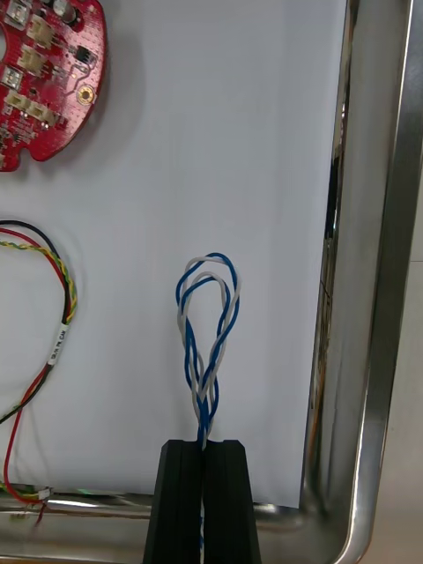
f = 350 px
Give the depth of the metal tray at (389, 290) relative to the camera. 13.3 cm.
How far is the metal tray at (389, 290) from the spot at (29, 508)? 22.3 cm.
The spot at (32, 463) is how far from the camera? 19.8 cm.
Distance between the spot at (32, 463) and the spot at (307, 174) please 21.5 cm.
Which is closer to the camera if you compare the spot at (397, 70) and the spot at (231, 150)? The spot at (397, 70).
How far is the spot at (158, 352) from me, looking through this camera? 17.7 cm.
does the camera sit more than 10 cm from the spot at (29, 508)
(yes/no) Yes.
